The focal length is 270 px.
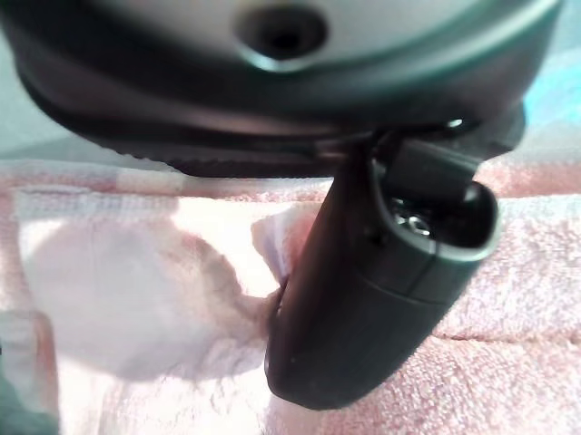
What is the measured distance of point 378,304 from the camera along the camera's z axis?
0.06 m

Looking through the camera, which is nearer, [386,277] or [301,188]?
[386,277]

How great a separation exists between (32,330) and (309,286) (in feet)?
0.45

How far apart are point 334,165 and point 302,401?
72 mm

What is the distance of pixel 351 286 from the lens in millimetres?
59

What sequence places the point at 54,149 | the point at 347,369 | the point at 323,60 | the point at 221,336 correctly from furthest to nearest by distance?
the point at 54,149, the point at 221,336, the point at 347,369, the point at 323,60

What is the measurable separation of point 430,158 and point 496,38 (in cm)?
1.9

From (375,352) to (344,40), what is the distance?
0.06 m

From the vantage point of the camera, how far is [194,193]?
0.404 feet

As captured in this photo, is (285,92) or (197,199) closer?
(285,92)

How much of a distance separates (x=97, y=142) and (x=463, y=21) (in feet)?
0.25

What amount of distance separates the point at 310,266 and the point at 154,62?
2.10 inches

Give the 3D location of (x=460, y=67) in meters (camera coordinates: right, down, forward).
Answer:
(0.025, -0.024, 0.041)

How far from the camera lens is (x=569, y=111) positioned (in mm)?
111

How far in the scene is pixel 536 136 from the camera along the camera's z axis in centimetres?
11.2

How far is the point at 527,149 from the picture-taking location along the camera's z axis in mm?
112

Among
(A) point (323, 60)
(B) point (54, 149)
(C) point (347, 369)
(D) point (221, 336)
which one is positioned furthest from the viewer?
(B) point (54, 149)

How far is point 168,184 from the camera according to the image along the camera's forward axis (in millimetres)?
124

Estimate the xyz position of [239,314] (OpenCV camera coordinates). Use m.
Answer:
(-0.021, 0.035, 0.108)

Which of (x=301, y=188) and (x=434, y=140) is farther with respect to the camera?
(x=301, y=188)

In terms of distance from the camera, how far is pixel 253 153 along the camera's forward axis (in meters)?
0.06

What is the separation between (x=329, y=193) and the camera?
67 millimetres

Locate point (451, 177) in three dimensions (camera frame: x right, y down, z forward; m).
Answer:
(0.030, -0.010, 0.051)
